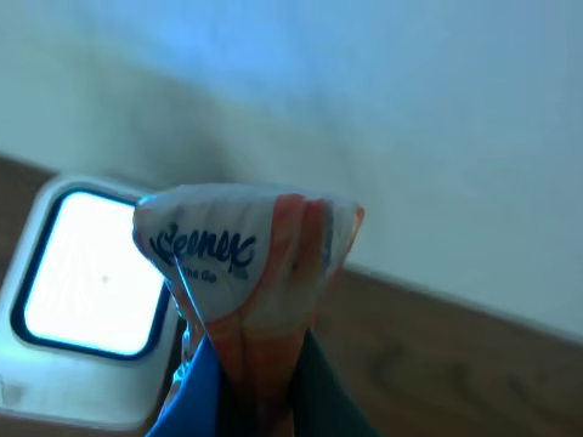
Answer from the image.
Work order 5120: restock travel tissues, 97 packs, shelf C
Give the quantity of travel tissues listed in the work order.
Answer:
97 packs
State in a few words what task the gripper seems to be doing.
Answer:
Holding up a tissue pack
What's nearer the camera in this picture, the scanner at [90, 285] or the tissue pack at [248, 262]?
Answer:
The tissue pack
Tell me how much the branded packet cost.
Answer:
The photo can't show what the packet cost.
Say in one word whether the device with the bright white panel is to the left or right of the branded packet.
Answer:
Left
